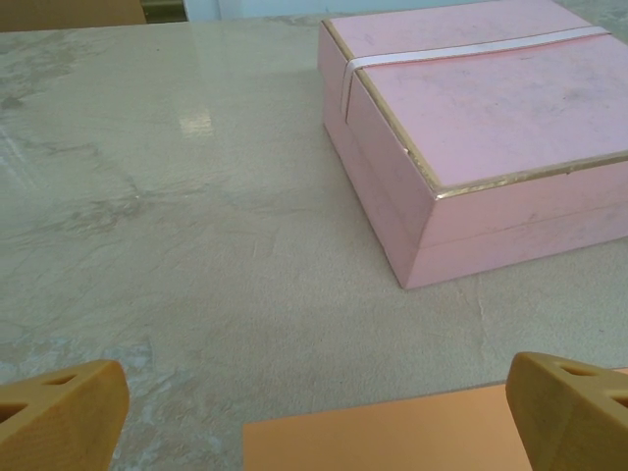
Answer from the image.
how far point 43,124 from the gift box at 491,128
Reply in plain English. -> ~298 millimetres
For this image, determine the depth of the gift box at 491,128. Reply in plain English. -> Around 157 millimetres.
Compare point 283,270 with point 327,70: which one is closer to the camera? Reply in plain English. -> Pretty sure it's point 283,270.
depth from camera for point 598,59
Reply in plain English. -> I'd say 189 millimetres.
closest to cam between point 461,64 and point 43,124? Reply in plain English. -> Point 461,64 is closer.
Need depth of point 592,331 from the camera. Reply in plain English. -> 173 millimetres from the camera.
